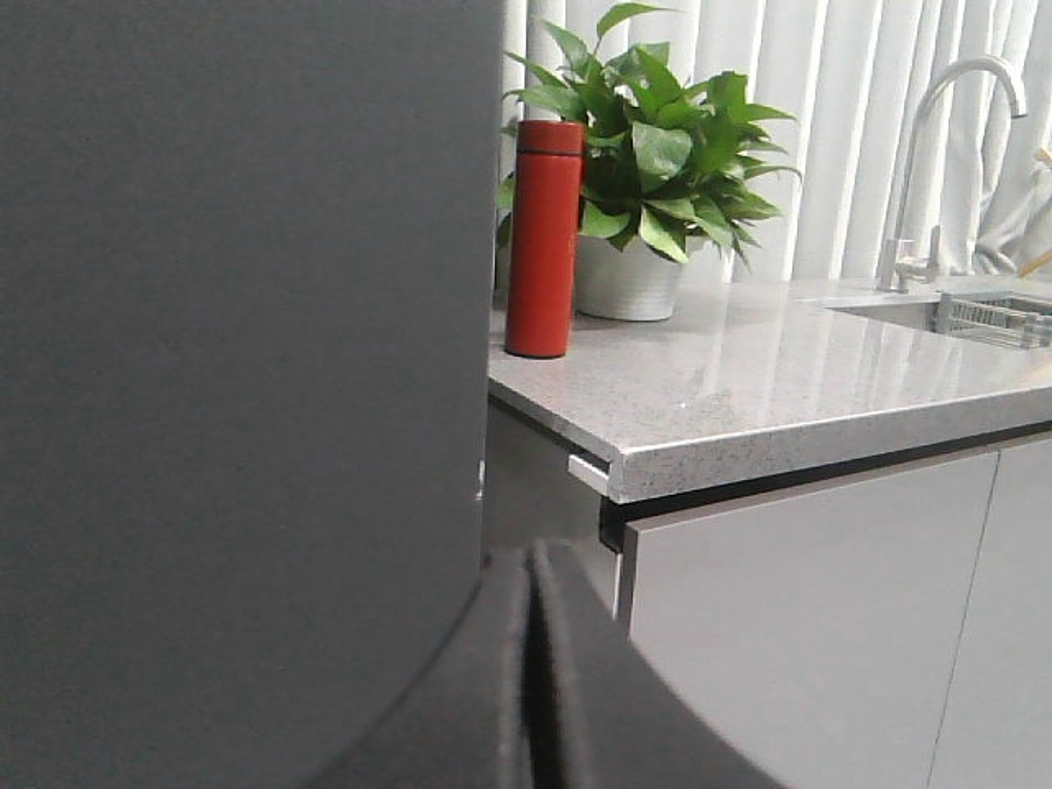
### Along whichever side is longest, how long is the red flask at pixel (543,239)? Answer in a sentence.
In real life, the red flask at pixel (543,239) is about 25.2 cm long.

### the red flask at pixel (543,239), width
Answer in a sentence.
The physical width of the red flask at pixel (543,239) comes out to 6.9 cm.

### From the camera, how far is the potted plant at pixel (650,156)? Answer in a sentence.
The potted plant at pixel (650,156) sits 96.9 cm from the camera.

